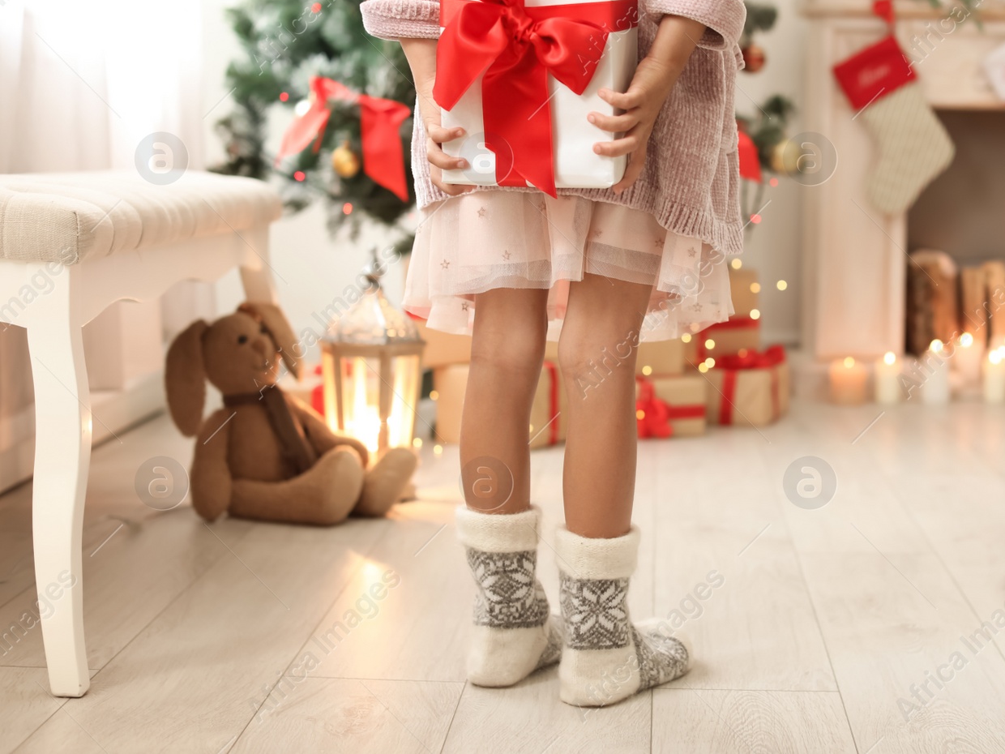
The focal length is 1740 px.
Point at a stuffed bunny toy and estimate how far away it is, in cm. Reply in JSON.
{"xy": [267, 430], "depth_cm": 253.3}
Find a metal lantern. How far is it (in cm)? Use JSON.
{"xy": [373, 369], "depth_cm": 267.1}
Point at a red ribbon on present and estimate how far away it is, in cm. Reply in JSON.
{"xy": [518, 55], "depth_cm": 173.9}
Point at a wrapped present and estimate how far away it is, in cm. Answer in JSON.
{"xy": [535, 51], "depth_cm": 173.6}
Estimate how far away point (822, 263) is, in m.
3.592
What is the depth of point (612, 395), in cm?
187.6
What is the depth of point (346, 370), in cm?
267.7
